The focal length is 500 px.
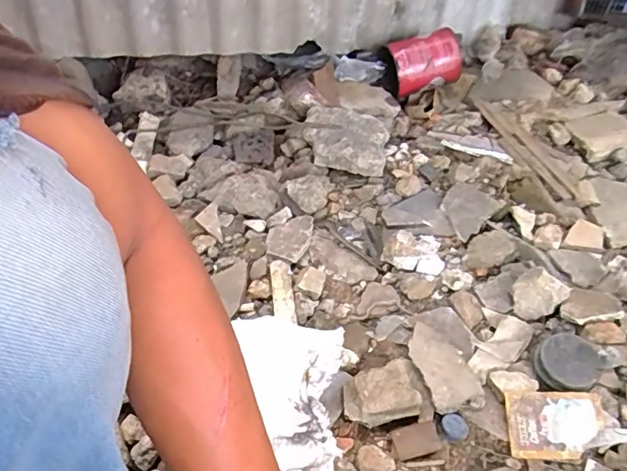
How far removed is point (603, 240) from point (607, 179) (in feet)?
0.433

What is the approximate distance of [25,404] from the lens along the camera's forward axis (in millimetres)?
162

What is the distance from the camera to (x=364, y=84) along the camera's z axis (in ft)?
3.275

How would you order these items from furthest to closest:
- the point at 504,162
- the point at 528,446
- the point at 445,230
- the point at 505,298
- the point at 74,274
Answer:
1. the point at 504,162
2. the point at 445,230
3. the point at 505,298
4. the point at 528,446
5. the point at 74,274

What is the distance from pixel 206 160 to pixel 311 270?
12.28 inches

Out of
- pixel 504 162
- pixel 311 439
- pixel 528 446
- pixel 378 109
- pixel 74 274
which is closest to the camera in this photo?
pixel 74 274

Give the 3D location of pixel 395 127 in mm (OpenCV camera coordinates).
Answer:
(153, -196, 958)

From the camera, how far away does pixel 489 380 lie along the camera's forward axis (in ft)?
1.884

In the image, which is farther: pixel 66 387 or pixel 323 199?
pixel 323 199

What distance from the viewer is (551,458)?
519mm

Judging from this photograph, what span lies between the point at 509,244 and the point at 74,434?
0.648m

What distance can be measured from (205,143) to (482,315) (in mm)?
552

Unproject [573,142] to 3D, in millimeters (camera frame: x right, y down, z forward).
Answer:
(440, -155, 874)

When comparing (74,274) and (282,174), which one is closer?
(74,274)

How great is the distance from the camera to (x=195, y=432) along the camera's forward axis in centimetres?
27.7

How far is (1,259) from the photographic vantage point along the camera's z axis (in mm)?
146

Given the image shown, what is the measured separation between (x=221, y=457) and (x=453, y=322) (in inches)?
17.28

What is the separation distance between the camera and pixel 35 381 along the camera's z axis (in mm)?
159

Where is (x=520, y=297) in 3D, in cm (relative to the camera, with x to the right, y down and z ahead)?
(26.7, 8.1, 64.6)

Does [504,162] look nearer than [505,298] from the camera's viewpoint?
No

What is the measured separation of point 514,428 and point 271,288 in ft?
1.112

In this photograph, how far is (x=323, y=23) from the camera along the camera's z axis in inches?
40.43

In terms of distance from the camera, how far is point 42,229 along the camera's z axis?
0.518ft
